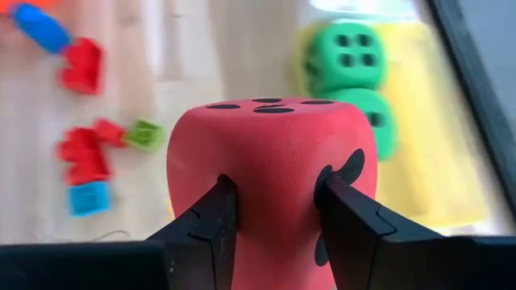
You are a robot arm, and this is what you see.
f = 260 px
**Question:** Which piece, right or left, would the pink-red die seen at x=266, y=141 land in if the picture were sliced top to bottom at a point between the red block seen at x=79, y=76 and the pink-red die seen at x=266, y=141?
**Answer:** right

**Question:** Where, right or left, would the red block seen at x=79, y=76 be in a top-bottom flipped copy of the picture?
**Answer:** left

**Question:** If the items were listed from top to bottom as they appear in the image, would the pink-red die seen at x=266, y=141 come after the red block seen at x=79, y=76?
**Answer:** yes

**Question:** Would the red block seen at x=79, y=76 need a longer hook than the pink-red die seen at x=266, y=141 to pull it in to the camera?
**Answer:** yes

